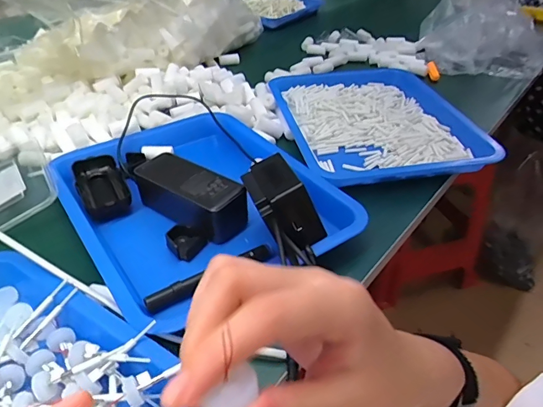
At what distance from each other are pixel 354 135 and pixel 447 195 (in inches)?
37.66

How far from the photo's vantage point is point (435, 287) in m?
1.405

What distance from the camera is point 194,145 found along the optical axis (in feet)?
2.100

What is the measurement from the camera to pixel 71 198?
1.555 ft

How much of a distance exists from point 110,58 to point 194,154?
0.237 metres

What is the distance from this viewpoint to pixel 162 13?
0.748 metres

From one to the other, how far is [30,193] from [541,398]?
1.736 ft

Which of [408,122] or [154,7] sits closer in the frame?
[408,122]

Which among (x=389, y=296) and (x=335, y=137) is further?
(x=389, y=296)

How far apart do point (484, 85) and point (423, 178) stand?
0.400m

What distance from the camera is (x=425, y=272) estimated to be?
1368mm

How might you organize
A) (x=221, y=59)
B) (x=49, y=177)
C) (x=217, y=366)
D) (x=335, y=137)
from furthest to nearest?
1. (x=221, y=59)
2. (x=335, y=137)
3. (x=49, y=177)
4. (x=217, y=366)

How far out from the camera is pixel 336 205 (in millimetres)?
479

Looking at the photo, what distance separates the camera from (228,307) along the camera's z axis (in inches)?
6.55

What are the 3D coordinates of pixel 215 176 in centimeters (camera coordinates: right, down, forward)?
(-6.2, -2.9, 46.9)

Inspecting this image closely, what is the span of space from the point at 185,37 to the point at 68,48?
0.194m

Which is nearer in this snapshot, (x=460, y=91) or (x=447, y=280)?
(x=460, y=91)

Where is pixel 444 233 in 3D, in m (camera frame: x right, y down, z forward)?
(0.633, 0.109, 1.580)

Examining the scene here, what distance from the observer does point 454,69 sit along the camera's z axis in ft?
2.893

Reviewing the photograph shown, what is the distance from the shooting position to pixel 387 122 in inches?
25.75

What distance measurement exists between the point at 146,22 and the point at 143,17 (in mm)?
13

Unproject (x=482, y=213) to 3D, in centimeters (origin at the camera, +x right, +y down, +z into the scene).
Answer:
(72.2, 3.5, 147.2)

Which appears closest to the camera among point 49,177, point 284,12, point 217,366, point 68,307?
point 217,366
